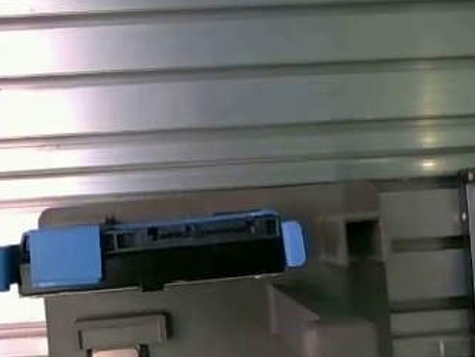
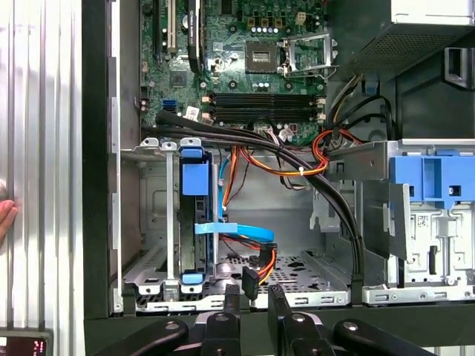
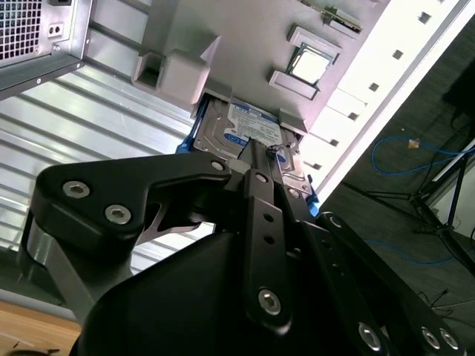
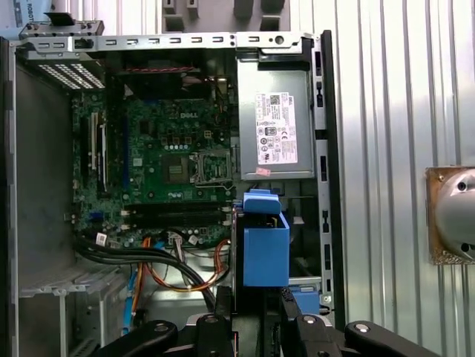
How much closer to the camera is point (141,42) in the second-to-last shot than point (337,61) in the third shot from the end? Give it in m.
0.050 meters.
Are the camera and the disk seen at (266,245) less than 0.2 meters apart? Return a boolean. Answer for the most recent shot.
True
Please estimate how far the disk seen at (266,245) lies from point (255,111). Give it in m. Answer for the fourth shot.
0.215 meters.
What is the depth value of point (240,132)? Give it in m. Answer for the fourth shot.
0.315 meters.
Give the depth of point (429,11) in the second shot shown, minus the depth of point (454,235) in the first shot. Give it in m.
-0.125 meters.
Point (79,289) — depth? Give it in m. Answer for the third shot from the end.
0.394 meters.
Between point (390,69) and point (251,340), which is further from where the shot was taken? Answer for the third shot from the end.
Point (390,69).
